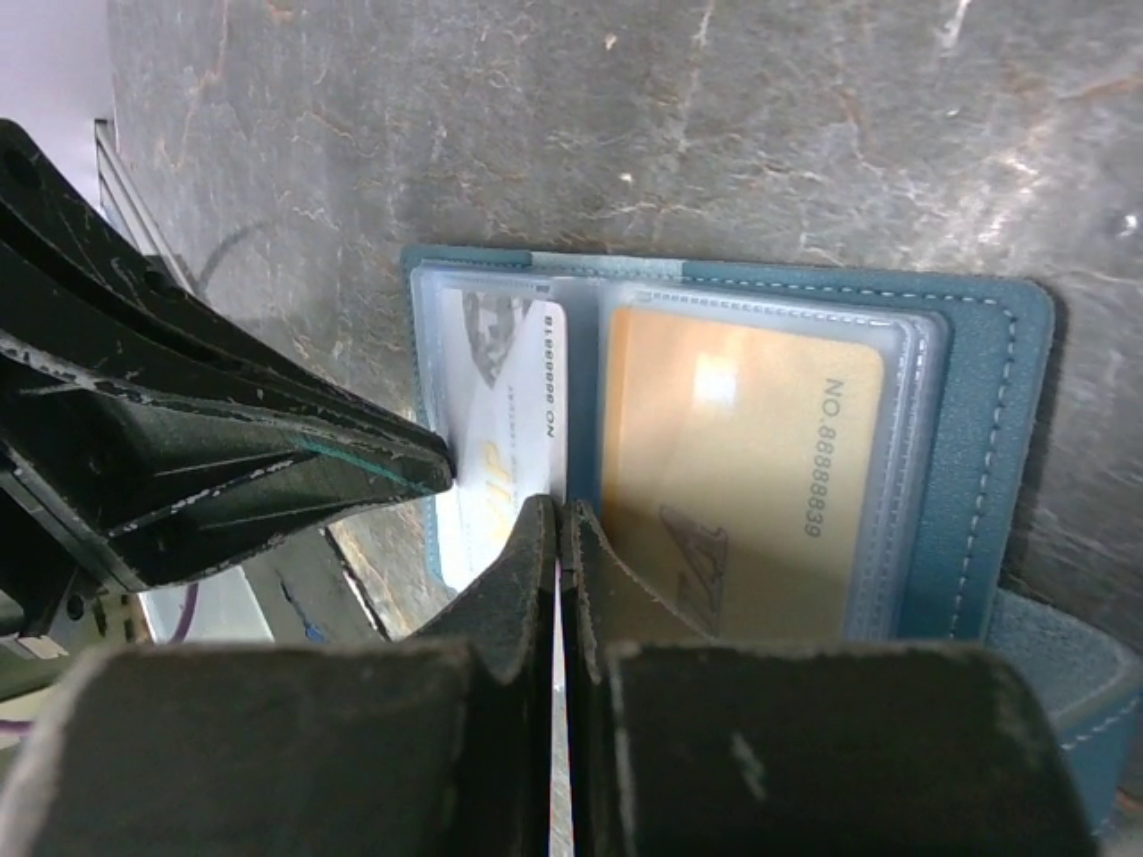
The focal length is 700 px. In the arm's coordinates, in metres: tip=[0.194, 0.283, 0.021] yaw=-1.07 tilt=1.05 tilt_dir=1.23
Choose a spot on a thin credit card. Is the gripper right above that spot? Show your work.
Thin credit card: pixel (740, 429)
Where the gripper would land: (603, 501)
Error right in the image ≈ 0.043 m
Error up in the image ≈ 0.023 m
Image right, in the arm's axes = (cos(yaw), sin(yaw)) = (cos(-1.07), sin(-1.07)) = (0.480, -0.877)
Image up, in the arm's axes = (-sin(yaw), cos(yaw)) = (0.877, 0.480)
Move = error right * image right + error up * image up = 0.043 * (0.480, -0.877) + 0.023 * (0.877, 0.480) = (0.041, -0.027) m
Goal = tip + move = (0.194, 0.283) + (0.041, -0.027) = (0.235, 0.256) m
Length of the move = sqrt(0.041^2 + (-0.027)^2) = 0.049 m
Lined up (within 0.02 m)? 0.049 >= 0.02, so no
